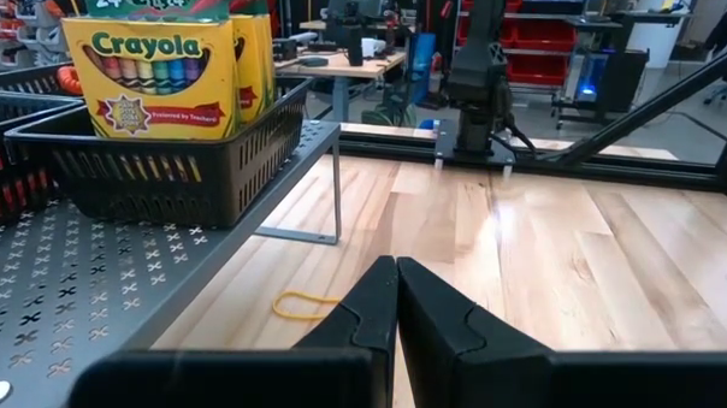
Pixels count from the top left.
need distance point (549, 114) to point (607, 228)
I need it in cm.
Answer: 354.3
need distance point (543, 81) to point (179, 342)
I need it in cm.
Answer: 402.7
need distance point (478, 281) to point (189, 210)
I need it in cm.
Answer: 28.3
